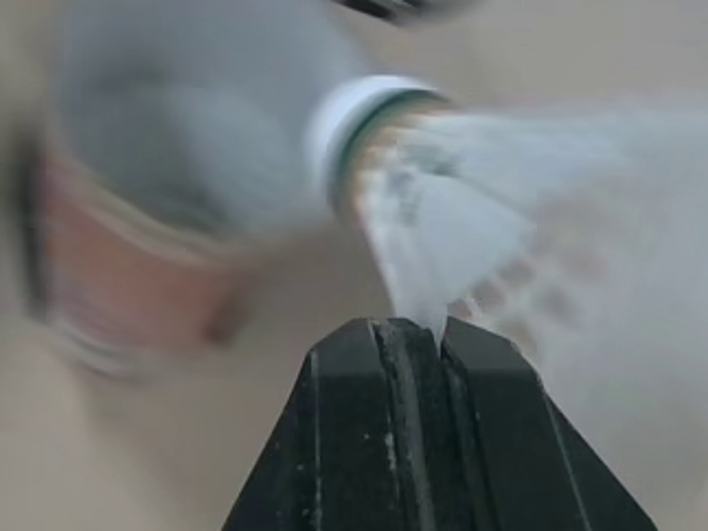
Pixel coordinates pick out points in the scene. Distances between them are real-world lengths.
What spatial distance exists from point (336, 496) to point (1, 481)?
0.641 feet

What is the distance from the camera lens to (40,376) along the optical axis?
254mm

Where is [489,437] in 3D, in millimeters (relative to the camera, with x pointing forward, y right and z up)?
(69, 11, -14)

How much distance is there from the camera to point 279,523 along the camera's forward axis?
2.48 inches

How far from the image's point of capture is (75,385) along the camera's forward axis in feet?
0.844

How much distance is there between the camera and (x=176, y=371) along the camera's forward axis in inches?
10.77

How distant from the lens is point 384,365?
7.7cm

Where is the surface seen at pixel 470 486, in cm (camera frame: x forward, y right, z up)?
(6.5, 0.9, -1.7)

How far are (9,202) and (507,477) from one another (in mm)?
265

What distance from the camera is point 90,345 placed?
0.258 meters

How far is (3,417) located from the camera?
9.51 inches

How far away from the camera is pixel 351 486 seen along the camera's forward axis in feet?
0.211

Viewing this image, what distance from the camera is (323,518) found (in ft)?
0.202

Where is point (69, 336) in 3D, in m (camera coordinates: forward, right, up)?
(0.260, -0.087, -0.022)
